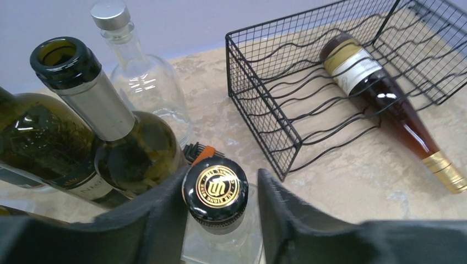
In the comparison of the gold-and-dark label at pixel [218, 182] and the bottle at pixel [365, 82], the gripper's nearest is the gold-and-dark label.
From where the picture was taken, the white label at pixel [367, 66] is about 409 mm away.
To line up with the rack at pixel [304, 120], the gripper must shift right.
